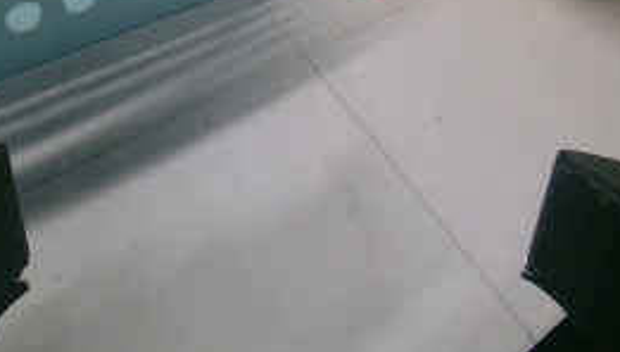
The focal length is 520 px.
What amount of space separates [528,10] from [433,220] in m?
0.106

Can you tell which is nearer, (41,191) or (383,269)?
(41,191)

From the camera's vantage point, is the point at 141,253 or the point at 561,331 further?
the point at 561,331

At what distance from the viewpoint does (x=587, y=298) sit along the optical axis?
0.263ft

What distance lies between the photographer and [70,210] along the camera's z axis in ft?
0.417

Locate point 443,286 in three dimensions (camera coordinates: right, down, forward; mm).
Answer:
(37, 32, 150)

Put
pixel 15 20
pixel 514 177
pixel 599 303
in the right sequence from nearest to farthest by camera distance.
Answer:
pixel 599 303 → pixel 15 20 → pixel 514 177

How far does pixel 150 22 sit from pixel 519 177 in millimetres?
128

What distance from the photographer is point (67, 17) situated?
0.429 ft

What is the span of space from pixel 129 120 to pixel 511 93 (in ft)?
0.431

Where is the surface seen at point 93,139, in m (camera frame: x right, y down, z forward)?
(-0.060, -0.010, 0.138)

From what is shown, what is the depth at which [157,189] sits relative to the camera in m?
0.137

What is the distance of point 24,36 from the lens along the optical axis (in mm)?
126

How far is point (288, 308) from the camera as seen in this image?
134 millimetres

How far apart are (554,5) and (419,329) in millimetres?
149

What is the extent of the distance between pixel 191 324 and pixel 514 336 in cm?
9.1

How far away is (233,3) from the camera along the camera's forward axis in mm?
174

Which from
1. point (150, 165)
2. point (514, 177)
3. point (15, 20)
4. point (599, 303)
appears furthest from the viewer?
point (514, 177)

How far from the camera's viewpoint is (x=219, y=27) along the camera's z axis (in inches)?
6.61

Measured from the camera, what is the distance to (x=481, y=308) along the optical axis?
5.95 inches

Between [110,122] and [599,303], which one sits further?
[110,122]

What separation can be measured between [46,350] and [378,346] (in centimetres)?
8.3

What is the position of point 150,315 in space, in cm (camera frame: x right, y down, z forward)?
(-3.9, 3.4, 12.2)
